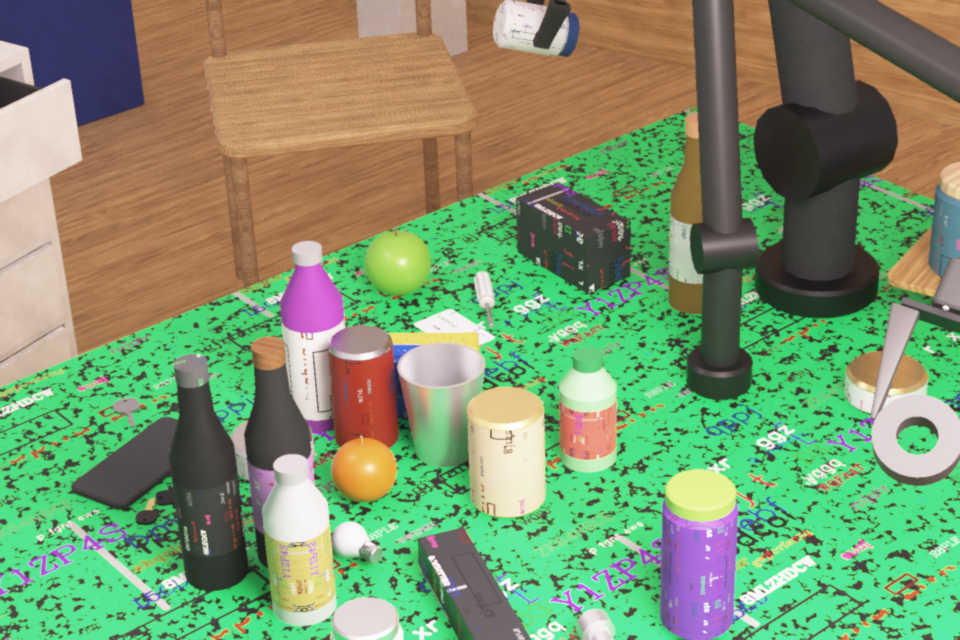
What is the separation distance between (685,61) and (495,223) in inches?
87.86

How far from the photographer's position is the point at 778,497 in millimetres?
1871

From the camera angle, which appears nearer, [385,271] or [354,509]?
[354,509]

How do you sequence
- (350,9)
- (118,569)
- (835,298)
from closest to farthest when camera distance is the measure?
(118,569), (835,298), (350,9)

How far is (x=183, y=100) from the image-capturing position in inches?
175.57

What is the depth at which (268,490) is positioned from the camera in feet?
5.74

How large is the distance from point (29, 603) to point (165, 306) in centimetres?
187.7

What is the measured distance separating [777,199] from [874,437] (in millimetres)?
998

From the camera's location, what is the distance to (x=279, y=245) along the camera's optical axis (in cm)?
381.2

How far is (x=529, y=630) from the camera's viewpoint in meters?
1.71

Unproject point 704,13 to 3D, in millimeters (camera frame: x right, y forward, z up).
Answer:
(223, 1889, 304)

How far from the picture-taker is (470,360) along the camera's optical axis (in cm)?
194.0

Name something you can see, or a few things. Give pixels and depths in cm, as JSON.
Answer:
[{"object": "jar", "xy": [525, 26], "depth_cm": 250.6}]

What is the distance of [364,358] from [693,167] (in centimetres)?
46.1

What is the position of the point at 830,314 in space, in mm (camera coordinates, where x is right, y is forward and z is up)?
(398, 2161, 6)

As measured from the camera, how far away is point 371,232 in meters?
3.85

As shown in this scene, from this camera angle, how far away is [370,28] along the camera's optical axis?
459.1 cm

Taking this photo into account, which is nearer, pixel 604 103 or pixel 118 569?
pixel 118 569
